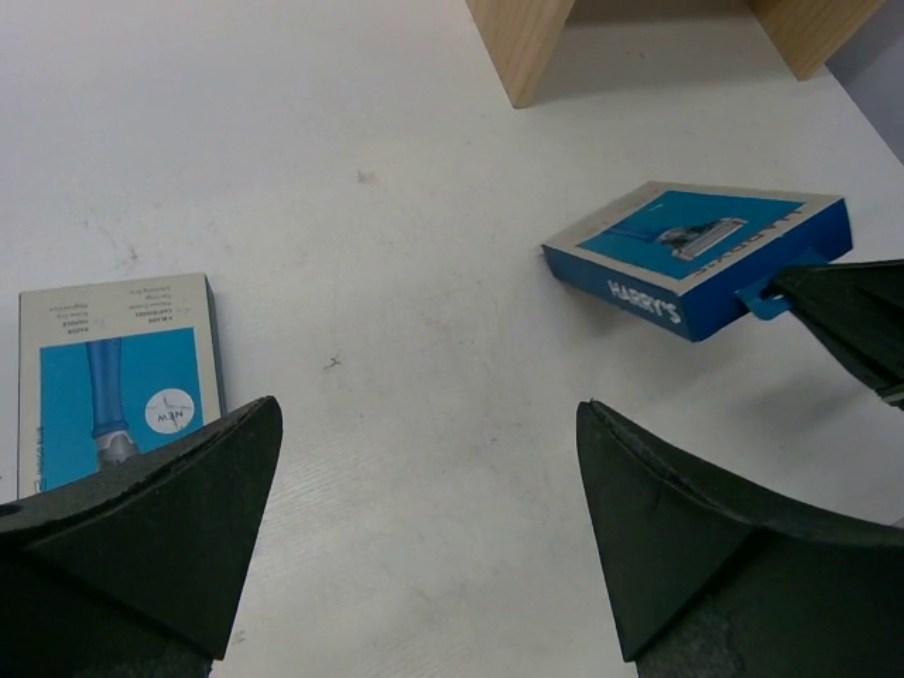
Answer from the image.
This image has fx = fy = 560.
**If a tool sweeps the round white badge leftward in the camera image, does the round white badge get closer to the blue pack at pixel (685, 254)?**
No.

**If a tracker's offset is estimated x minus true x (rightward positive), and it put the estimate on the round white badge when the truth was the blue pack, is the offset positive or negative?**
Negative.

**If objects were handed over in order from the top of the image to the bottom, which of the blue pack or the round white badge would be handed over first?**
The blue pack.

